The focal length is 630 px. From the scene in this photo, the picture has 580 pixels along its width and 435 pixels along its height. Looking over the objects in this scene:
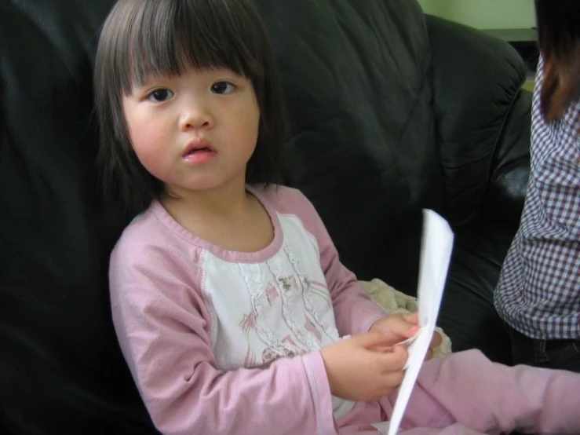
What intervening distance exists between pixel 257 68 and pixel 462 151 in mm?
765

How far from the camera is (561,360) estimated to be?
1.04m

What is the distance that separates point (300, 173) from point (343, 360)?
0.49 meters

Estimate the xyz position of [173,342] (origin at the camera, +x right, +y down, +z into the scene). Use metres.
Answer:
(-0.14, 0.15, 0.75)

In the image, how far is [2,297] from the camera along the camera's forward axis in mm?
754

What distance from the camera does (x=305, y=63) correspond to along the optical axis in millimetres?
1199

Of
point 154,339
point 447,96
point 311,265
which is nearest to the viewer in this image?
point 154,339

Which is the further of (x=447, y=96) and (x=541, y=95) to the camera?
(x=447, y=96)

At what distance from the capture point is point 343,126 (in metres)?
1.25

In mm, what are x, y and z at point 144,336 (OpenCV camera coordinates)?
(-174, 142, 750)

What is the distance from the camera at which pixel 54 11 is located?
867mm

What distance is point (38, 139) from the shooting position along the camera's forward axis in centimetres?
80

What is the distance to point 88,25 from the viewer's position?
89 cm

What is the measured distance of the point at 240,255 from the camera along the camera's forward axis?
34.4 inches

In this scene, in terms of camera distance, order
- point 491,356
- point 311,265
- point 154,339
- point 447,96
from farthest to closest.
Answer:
point 447,96 → point 491,356 → point 311,265 → point 154,339

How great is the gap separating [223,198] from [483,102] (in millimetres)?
834

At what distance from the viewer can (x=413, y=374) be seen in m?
0.64

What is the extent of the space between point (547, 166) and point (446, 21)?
72cm

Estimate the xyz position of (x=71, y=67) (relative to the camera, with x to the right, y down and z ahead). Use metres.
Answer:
(-0.29, -0.20, 0.85)

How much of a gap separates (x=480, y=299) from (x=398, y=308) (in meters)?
0.31

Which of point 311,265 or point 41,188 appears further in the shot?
point 311,265

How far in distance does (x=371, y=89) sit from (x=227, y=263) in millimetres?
645

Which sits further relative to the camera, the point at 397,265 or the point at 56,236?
the point at 397,265
